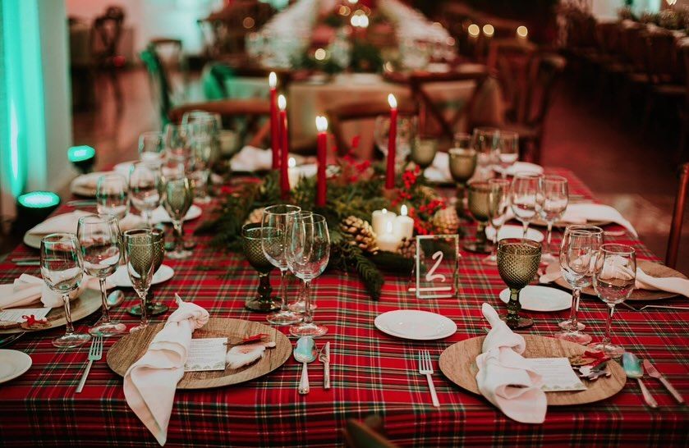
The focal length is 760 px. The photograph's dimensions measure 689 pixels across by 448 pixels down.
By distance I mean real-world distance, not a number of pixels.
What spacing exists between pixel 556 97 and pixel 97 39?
6.47 metres

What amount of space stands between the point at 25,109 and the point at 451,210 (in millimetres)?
3701

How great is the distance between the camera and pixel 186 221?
2.31 metres

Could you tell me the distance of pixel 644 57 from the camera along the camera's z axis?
7293 mm

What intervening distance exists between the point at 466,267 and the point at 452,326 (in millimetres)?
416

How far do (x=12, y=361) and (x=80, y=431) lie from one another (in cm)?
22

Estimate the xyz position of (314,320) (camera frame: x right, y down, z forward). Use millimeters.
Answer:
(-63, 201, 1588)

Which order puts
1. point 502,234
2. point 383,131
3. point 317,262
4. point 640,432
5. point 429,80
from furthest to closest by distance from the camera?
point 429,80, point 383,131, point 502,234, point 317,262, point 640,432

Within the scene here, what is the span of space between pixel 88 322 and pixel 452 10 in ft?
33.8

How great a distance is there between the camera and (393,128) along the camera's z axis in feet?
6.73

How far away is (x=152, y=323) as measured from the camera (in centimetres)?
158

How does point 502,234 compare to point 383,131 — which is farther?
point 383,131

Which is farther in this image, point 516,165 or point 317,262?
point 516,165

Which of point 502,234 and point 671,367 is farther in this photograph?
point 502,234

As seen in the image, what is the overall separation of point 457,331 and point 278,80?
3.49 m

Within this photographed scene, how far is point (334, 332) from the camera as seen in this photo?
5.00 ft

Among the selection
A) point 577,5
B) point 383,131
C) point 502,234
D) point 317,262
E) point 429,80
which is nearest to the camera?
point 317,262

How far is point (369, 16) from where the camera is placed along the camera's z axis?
254 inches

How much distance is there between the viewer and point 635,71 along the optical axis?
833 cm

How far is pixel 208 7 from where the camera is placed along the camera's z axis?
1254 centimetres

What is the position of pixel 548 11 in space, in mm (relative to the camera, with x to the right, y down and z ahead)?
(3459, -3591, 12906)

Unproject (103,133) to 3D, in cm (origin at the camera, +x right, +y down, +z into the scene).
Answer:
(-232, -87, 734)

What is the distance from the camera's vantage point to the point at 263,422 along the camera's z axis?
1242 mm
